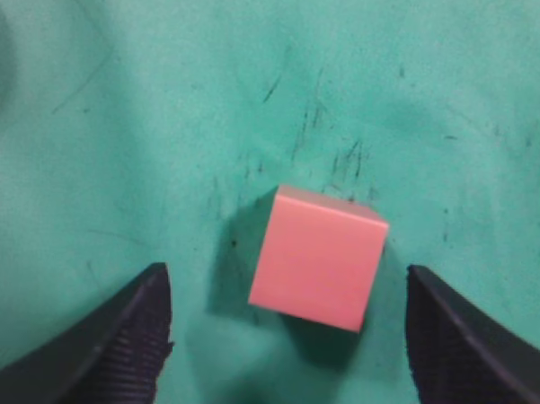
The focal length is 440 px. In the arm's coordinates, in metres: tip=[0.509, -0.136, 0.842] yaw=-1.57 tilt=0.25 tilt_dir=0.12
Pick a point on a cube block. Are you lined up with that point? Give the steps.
Cube block: pixel (318, 258)
Spot straight below the gripper: (285, 264)
Offset right in the image ≈ 0.009 m
Offset up in the image ≈ 0.003 m
Image right, in the arm's axes = (cos(yaw), sin(yaw)) = (cos(-1.57), sin(-1.57)) = (0.001, -1.000)
Image up, in the arm's axes = (-sin(yaw), cos(yaw)) = (1.000, 0.001)
Move = offset right × image right + offset up × image up = 0.009 × (0.001, -1.000) + 0.003 × (1.000, 0.001) = (0.003, -0.009) m
New position = tip + move = (0.509, -0.136) + (0.003, -0.009) = (0.512, -0.145) m
Distance to move = √(0.003² + (-0.009)²) = 0.009 m
Lined up (within 0.02 m)? 0.009 < 0.02, so yes
